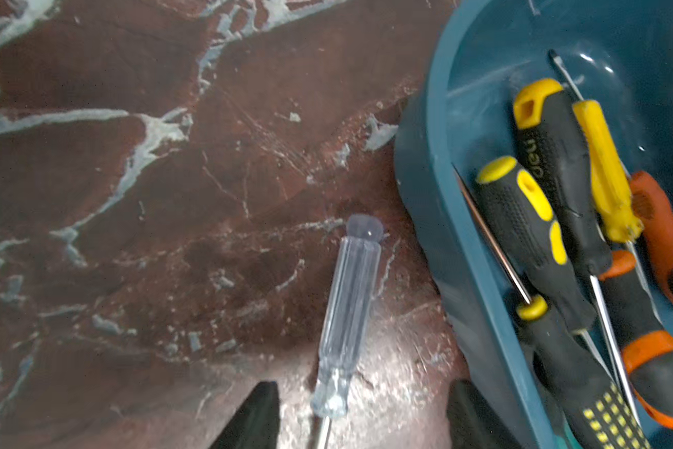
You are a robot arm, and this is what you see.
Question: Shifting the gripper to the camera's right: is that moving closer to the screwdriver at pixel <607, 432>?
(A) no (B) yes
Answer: (B) yes

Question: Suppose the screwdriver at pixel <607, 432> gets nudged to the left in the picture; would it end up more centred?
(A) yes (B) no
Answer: (A) yes

